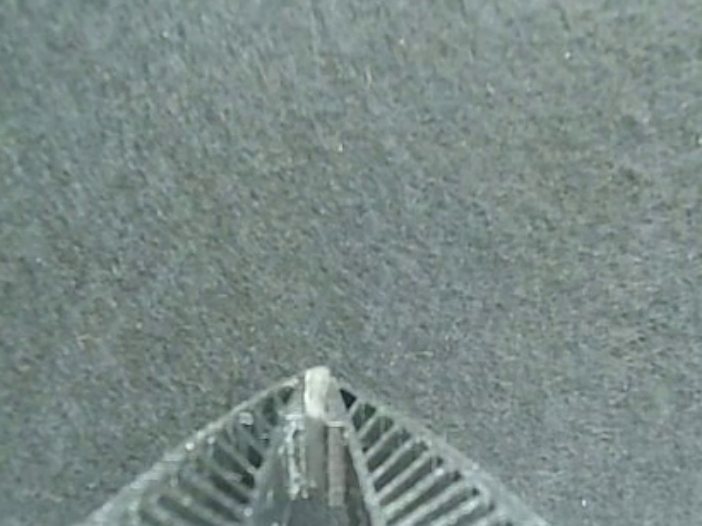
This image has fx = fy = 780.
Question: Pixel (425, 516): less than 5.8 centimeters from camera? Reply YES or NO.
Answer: NO.

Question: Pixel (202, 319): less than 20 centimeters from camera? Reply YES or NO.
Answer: YES.

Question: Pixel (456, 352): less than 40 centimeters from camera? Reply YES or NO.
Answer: YES.

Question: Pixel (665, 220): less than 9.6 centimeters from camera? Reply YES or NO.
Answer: NO.

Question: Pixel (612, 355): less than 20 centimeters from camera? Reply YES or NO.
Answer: YES.

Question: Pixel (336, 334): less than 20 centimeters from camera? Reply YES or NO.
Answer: YES.

